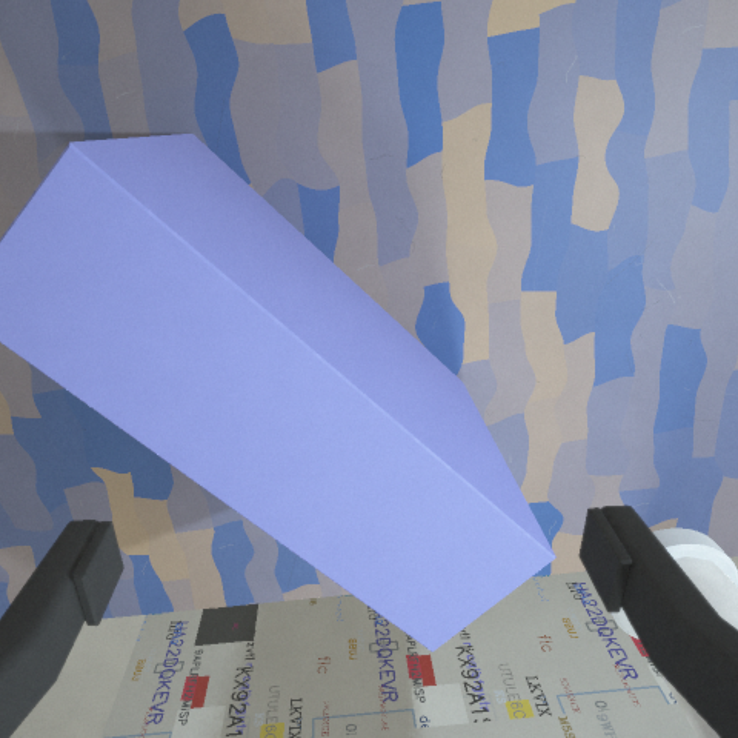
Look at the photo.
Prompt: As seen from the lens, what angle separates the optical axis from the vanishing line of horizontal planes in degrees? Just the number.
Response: 67

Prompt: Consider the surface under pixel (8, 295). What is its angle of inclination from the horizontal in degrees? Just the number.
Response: 0

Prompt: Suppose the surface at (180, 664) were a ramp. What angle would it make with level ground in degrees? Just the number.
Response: 90

